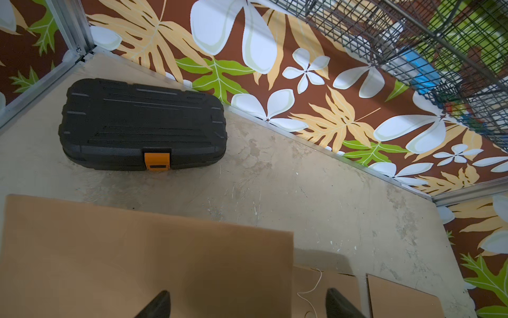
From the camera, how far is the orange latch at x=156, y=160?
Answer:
Estimated at 28.5cm.
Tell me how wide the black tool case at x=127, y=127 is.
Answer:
About 13.8cm, judging by the image.
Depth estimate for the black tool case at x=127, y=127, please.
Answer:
The camera is 26.9cm from the black tool case at x=127, y=127.
